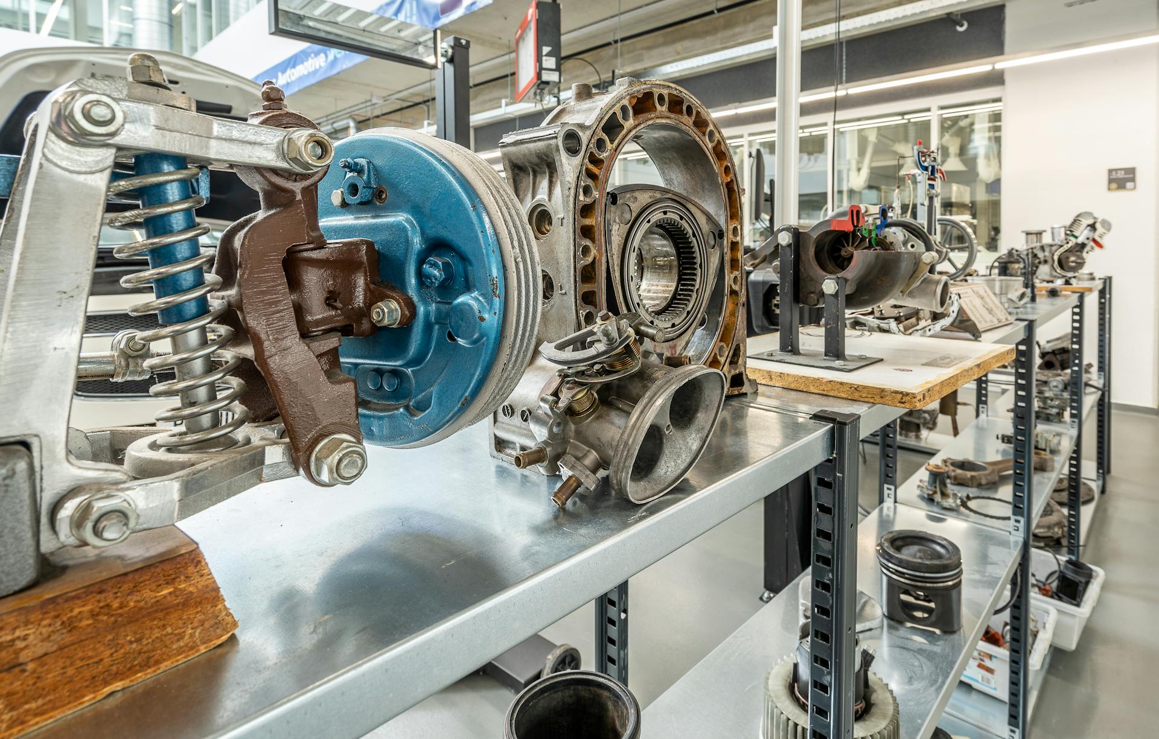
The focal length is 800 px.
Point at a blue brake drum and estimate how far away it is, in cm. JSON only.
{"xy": [442, 277], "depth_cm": 64.9}
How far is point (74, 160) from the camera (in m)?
0.432
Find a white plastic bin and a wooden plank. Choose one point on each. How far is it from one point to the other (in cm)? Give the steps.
White plastic bin: pixel (1065, 610), depth ≈ 201.1 cm
Wooden plank: pixel (889, 376), depth ≈ 115.2 cm
Gap in the image plane ≈ 98.0 cm
Depth gap = 201.1 - 115.2 = 85.9 cm
Total distance = sqrt(gap in the image plane^2 + depth gap^2) = sqrt(98.0^2 + 85.9^2) = 130.3 cm
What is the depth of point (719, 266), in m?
1.063
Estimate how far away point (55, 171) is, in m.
0.427
